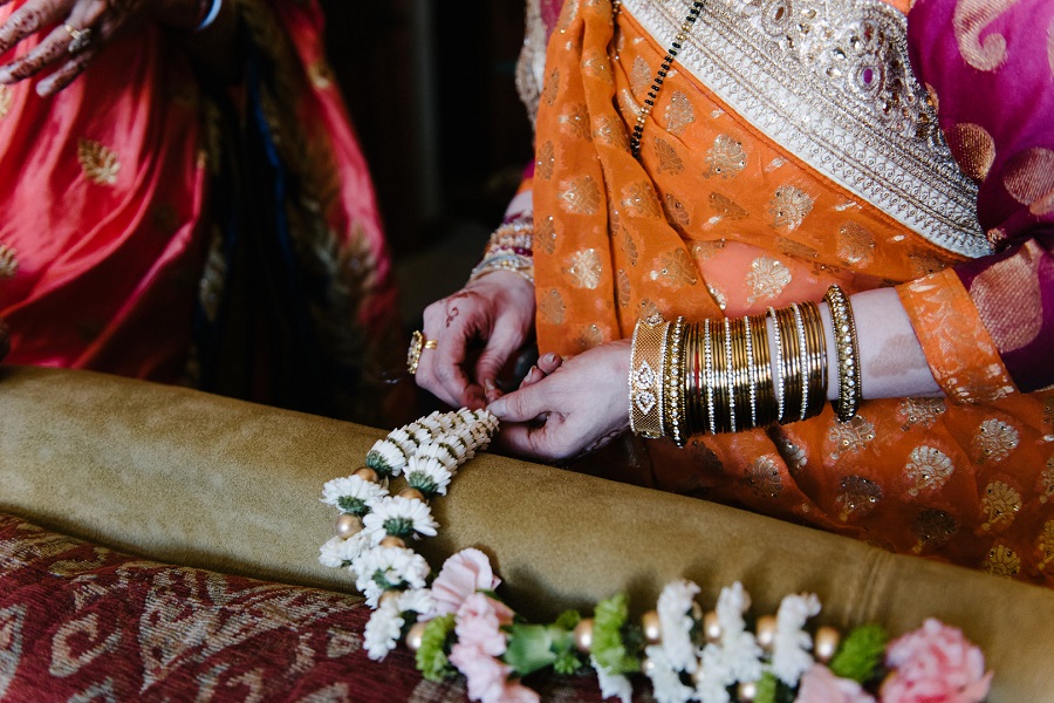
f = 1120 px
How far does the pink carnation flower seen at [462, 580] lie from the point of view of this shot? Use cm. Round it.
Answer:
51 cm
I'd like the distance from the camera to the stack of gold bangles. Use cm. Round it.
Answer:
57 cm
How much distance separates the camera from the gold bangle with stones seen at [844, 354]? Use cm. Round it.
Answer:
56 cm
